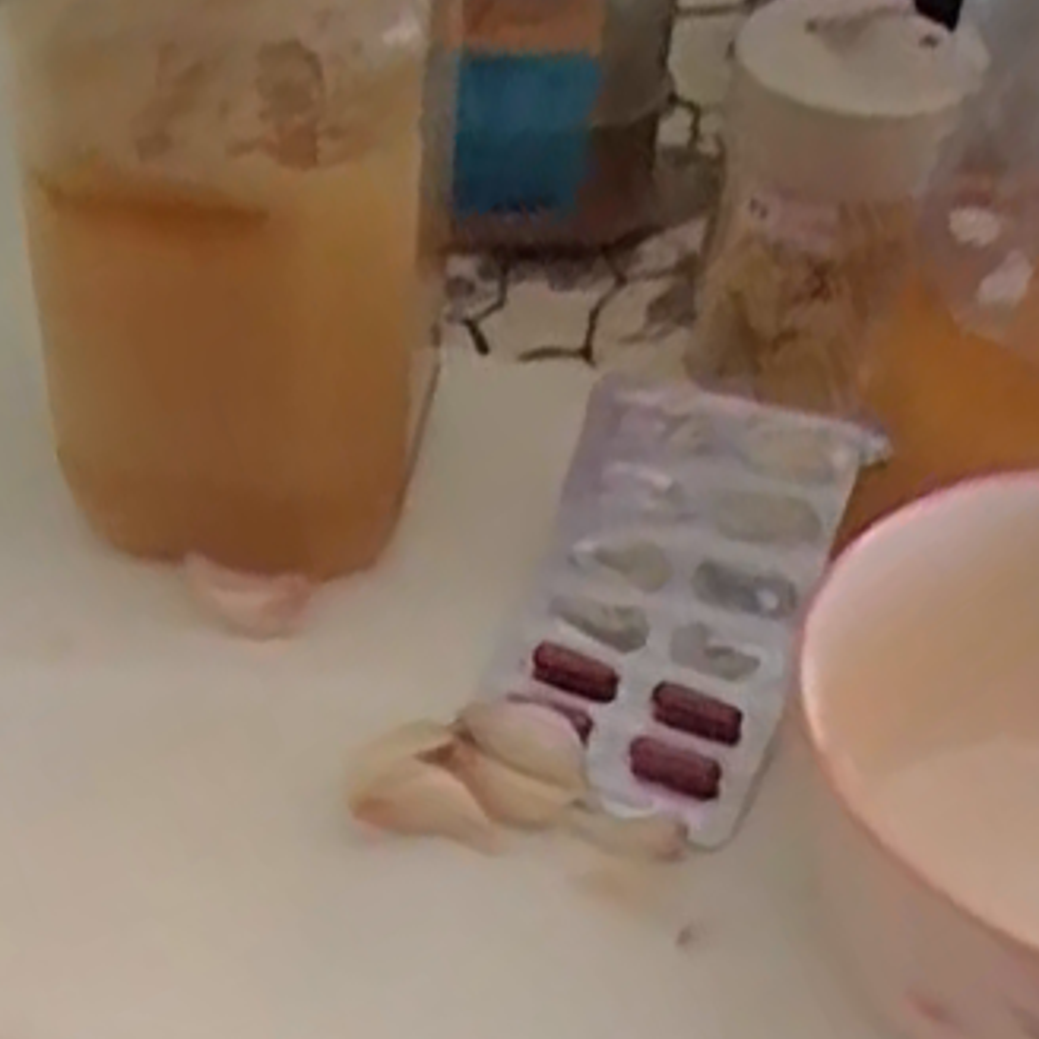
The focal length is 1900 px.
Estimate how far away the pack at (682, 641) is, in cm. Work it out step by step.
Endpoints: (752, 400), (604, 808)
Physical size ≈ 8.7 cm
Size in pixels = √((752 - 604)² + (808 - 400)²) = 434 px
Distance = focal length · physical size / size in pixels = 1900 · 8.7 / 434 = 38.1 cm
